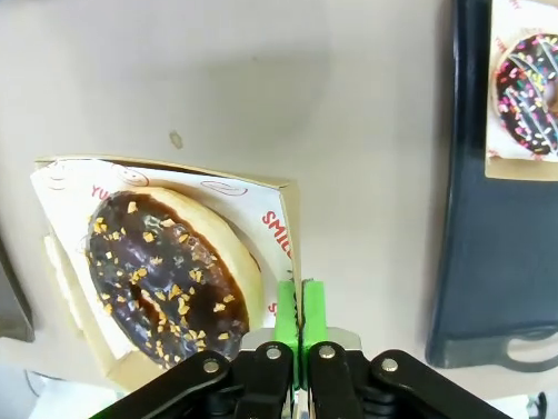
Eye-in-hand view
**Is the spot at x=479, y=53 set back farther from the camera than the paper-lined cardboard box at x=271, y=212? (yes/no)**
Yes

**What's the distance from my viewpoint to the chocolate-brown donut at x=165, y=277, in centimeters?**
13.7 centimeters

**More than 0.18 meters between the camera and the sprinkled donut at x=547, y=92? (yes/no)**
Yes

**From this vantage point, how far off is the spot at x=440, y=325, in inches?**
15.0 inches

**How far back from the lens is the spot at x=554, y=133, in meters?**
0.243 meters

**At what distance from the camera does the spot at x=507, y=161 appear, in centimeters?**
27.6 centimeters

